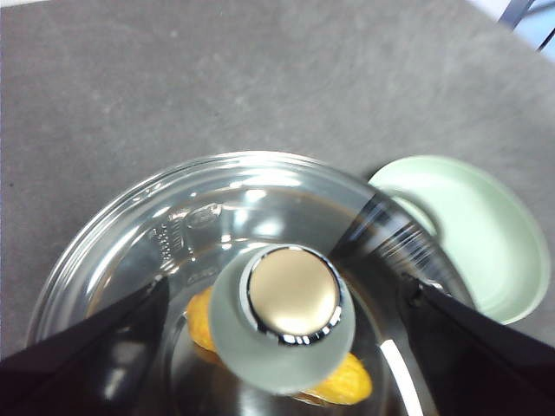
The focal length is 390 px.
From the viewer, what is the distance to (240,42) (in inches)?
22.03

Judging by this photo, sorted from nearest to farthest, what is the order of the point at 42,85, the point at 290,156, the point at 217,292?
the point at 217,292
the point at 290,156
the point at 42,85

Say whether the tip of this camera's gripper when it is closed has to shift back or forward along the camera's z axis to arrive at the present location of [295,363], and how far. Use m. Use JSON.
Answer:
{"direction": "forward", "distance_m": 0.041}

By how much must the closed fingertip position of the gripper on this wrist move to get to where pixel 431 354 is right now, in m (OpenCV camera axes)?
(0.041, 0.014, -0.022)

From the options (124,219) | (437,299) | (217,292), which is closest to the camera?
(437,299)

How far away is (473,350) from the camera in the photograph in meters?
0.09

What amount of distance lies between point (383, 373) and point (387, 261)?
0.08 metres

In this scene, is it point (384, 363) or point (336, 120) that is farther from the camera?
point (336, 120)

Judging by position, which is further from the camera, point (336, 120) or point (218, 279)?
point (336, 120)

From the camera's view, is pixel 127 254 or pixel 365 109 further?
pixel 365 109

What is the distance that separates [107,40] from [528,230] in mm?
560

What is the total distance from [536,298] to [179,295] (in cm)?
33.2

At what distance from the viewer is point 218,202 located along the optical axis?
27.7 centimetres

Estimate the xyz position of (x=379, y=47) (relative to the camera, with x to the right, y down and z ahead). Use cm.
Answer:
(14.6, -24.8, 60.8)

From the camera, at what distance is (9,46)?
487 mm

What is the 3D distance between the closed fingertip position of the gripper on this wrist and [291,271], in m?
0.04

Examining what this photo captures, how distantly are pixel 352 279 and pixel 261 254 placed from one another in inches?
5.53

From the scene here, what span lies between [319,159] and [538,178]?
28.7cm

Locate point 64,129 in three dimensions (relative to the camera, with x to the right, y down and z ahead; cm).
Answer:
(-23.9, -8.6, 43.0)

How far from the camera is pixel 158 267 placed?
0.27 meters

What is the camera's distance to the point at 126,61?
19.74 inches

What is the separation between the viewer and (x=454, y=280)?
0.25m

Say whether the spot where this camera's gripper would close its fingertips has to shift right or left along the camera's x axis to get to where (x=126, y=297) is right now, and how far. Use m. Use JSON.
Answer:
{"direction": "left", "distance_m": 0.045}

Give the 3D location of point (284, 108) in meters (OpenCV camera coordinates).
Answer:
(0.001, -0.128, 0.503)

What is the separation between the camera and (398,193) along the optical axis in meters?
0.45

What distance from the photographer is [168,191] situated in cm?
25.4

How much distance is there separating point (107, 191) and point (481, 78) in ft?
1.81
